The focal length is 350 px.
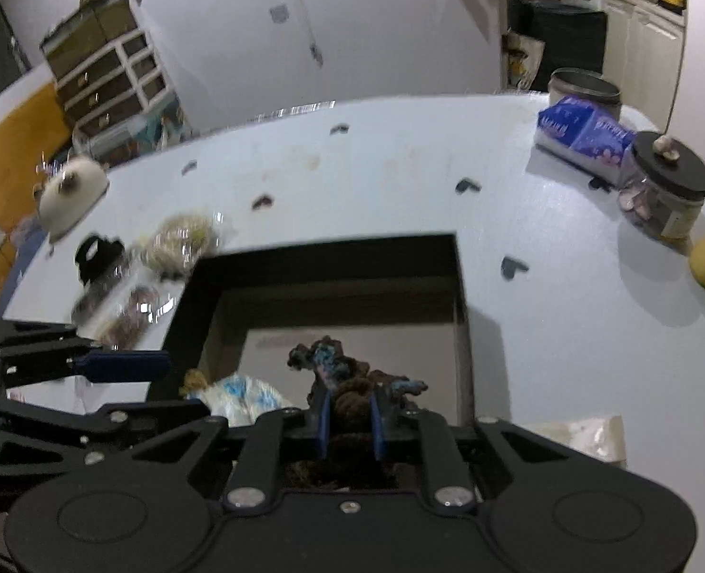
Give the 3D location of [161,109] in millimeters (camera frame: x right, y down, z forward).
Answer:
(-660, -626, 992)

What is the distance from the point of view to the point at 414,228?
1.069 ft

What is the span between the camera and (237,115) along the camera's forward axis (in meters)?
1.147

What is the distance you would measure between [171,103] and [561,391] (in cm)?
138.1

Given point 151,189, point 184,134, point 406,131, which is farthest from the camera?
point 184,134

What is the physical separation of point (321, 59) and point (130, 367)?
43.99 inches

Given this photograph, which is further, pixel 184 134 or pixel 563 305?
pixel 184 134

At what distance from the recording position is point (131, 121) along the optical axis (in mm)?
884

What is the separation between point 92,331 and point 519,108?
2.143ft

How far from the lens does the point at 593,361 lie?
0.689 ft

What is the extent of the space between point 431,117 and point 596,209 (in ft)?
0.859

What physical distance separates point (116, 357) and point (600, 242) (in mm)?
388

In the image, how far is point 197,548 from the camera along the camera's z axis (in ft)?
0.124

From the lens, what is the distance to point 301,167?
1.421 feet

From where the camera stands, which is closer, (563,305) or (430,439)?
(430,439)

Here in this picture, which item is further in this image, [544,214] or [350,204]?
[350,204]

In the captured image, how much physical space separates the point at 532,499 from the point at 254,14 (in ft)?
4.089

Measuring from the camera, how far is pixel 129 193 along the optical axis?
53.9 cm

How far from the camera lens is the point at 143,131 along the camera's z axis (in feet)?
3.033

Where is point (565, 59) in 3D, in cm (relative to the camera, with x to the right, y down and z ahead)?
(71.1, -78.0, 84.6)

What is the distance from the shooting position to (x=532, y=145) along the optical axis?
0.375m

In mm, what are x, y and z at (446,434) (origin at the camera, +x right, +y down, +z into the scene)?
(23, 36, 78)

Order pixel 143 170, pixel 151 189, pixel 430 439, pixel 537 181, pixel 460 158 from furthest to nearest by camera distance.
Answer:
pixel 143 170 > pixel 151 189 > pixel 460 158 > pixel 537 181 > pixel 430 439
